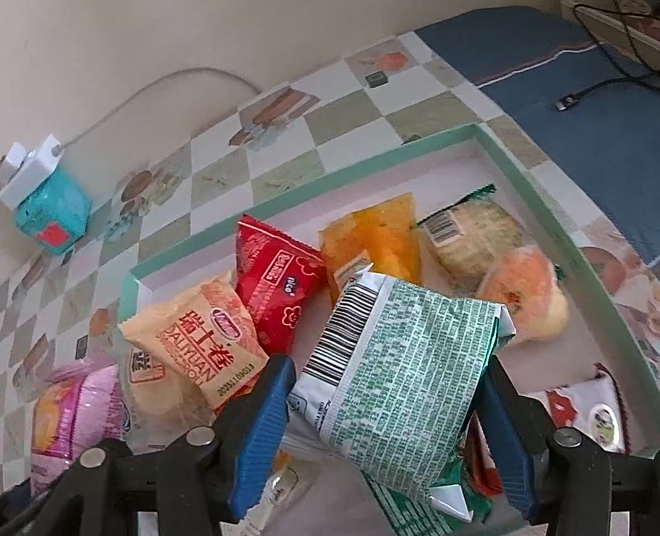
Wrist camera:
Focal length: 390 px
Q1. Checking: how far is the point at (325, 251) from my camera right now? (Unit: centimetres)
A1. Around 21.8 centimetres.

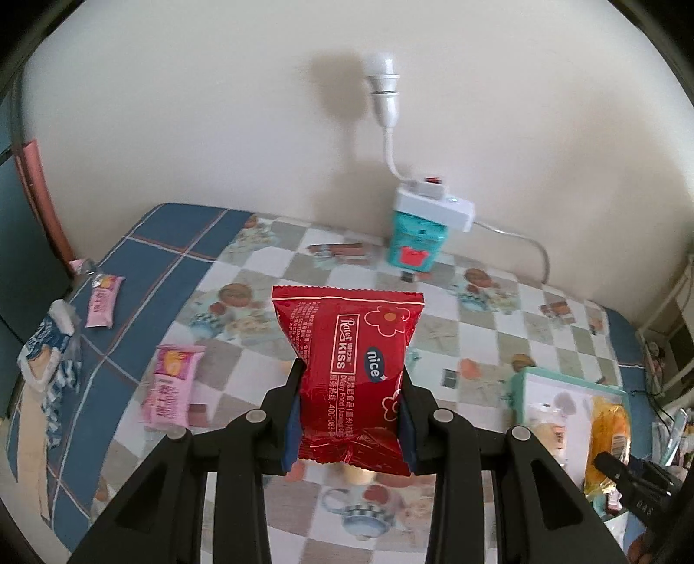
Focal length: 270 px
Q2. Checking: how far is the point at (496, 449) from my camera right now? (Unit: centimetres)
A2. Around 6.1 centimetres.

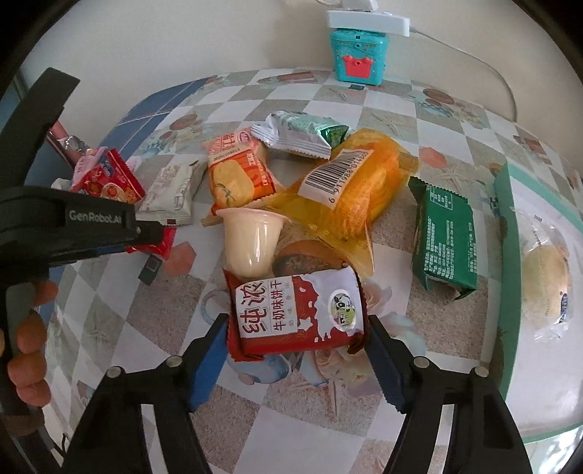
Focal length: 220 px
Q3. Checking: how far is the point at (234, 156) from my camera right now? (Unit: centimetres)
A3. Around 14.9 centimetres.

